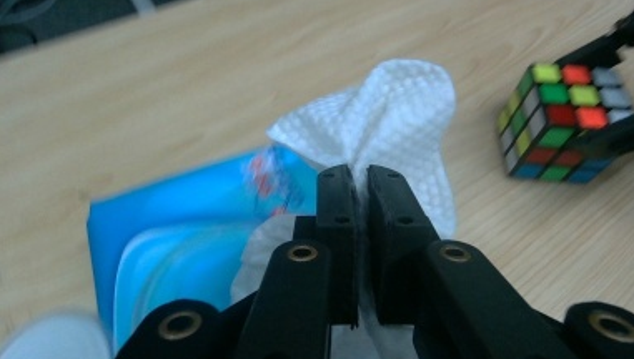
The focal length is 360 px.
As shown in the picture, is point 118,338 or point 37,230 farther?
point 37,230

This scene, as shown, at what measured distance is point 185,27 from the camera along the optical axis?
376 millimetres

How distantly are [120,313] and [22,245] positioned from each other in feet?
0.490

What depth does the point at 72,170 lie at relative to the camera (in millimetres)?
273

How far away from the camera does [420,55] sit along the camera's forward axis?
1.116ft

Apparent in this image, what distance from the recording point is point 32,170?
0.899 feet

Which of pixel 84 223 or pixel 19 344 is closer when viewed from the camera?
pixel 19 344

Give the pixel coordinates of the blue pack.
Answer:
(172, 235)

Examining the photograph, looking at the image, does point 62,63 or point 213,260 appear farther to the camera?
point 62,63

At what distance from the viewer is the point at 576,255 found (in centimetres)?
22.3

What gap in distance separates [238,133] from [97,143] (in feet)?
0.365

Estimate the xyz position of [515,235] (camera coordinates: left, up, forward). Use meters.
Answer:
(-0.130, -0.037, 0.233)

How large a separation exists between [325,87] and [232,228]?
0.187 metres

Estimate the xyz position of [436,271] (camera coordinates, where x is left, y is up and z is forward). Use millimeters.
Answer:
(-22, -17, 65)

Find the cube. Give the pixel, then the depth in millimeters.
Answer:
[568,123], 209 millimeters

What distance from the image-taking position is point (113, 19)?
1.399 m

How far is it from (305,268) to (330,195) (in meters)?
0.028

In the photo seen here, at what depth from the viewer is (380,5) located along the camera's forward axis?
391mm

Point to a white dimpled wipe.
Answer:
(386, 123)

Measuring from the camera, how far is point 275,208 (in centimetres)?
18.0
